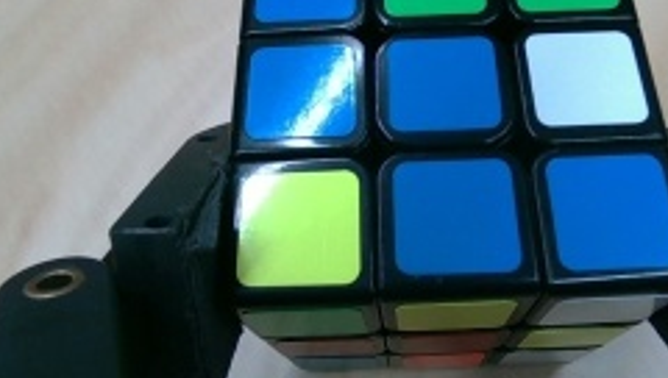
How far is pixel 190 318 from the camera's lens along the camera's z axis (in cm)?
7.5

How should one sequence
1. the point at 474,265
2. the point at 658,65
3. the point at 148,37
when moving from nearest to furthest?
the point at 474,265 → the point at 658,65 → the point at 148,37

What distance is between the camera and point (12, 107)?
0.16 m

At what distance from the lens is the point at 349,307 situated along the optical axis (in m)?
0.07

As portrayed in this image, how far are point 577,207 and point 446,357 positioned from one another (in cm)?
3.8

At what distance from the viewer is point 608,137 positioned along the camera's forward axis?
7.7 cm

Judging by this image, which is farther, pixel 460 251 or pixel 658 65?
pixel 658 65

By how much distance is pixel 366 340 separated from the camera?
0.09m

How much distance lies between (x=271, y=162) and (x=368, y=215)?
0.01 metres

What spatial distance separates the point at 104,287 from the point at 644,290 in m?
0.06

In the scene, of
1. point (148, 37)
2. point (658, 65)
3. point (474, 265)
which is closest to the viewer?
point (474, 265)

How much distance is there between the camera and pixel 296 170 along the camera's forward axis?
81 mm

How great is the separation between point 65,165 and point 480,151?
110 mm

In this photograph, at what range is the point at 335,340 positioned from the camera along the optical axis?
0.09 m

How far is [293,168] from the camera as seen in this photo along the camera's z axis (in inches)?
3.18

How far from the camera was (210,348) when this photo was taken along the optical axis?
0.260 ft

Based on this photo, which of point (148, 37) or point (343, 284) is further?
point (148, 37)

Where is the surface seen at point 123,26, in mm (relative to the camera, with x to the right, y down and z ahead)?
(-55, -43, 166)

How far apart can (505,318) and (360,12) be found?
1.89 inches

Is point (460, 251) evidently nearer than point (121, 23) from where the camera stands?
Yes

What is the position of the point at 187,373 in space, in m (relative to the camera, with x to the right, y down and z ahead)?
(-0.018, 0.023, 0.079)

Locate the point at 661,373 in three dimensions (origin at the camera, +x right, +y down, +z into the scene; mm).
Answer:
(64, 36, 113)
